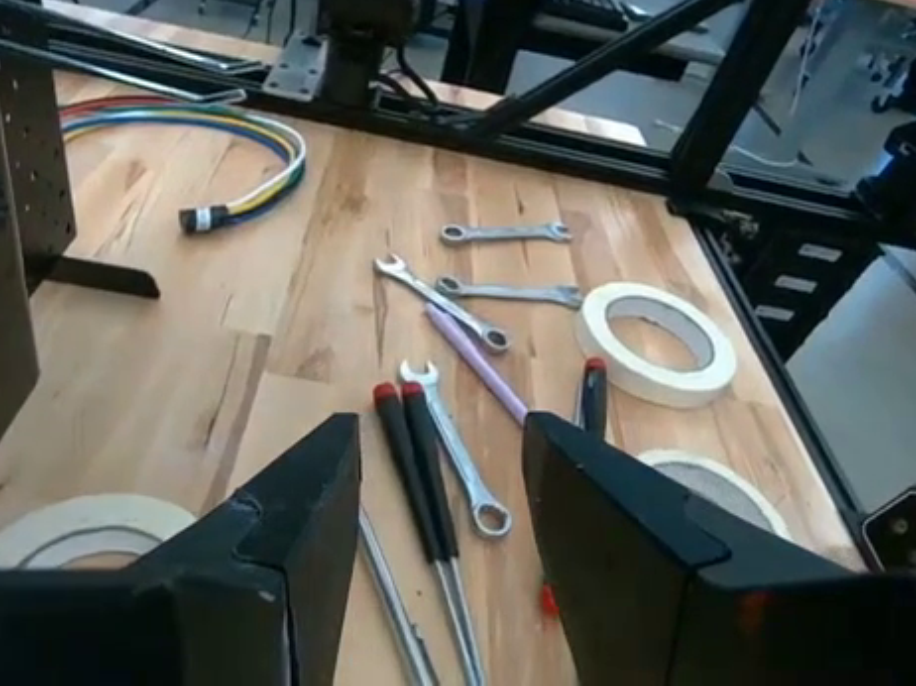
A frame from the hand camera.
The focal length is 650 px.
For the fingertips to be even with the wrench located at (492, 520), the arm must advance 190 millimeters.
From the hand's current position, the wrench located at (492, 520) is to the right.
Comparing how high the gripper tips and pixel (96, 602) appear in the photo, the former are higher.
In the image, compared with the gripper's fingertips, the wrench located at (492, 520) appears lower.
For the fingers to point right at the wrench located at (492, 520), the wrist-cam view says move down.
